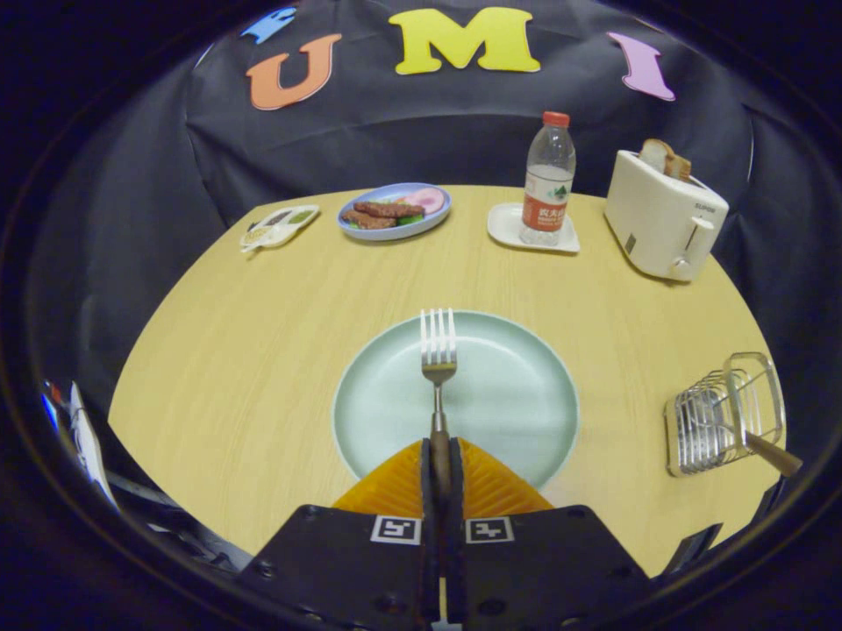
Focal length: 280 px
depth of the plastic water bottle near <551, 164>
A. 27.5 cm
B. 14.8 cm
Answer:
A.
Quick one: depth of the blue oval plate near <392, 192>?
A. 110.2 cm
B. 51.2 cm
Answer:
B.
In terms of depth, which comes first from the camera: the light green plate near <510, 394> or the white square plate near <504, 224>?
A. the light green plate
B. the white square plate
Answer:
A.
